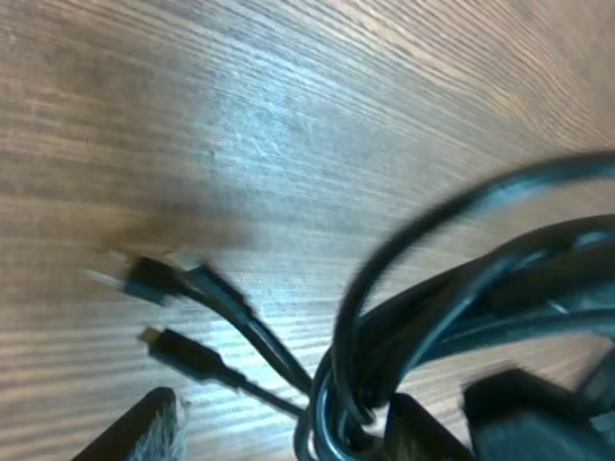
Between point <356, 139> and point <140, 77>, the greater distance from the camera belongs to point <356, 139>.
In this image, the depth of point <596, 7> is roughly 32.3 centimetres.
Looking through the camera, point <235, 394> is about 25.0 centimetres away.
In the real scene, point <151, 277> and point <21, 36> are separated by 9.0 centimetres, point to point.
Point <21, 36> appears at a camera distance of 13.2 centimetres.
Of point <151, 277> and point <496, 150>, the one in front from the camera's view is point <151, 277>.
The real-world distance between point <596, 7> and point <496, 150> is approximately 11.1 centimetres.
